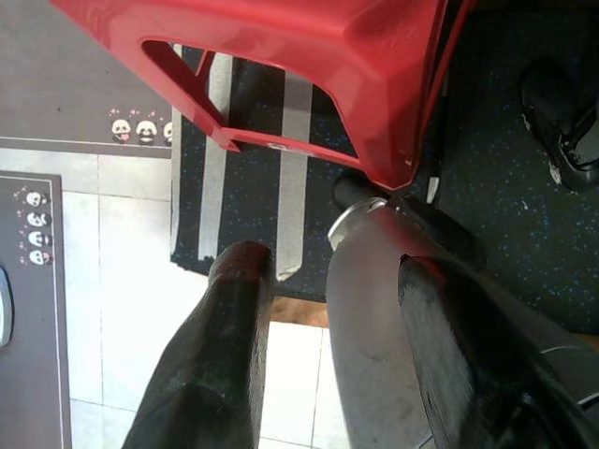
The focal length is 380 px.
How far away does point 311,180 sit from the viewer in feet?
2.037

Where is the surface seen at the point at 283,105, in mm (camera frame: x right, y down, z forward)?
(-31, -189, 609)

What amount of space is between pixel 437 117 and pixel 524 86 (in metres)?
0.122

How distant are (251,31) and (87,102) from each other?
0.652 meters

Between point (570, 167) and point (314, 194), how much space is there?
0.362m

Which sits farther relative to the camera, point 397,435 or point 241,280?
point 397,435

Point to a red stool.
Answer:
(309,56)

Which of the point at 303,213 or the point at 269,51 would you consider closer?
the point at 269,51

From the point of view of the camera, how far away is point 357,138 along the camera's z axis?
0.346 meters

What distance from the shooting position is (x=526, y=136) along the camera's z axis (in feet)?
1.857

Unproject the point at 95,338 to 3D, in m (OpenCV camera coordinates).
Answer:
(-0.446, 0.248, 0.820)

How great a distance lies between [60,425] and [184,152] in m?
0.732

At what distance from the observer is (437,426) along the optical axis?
0.075 metres

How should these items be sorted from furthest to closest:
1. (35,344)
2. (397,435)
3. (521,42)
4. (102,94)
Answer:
1. (35,344)
2. (102,94)
3. (521,42)
4. (397,435)

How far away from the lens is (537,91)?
0.523m

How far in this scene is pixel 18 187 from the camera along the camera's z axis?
2.542ft

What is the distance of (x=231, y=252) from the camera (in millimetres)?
89

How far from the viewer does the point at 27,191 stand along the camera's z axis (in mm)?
774
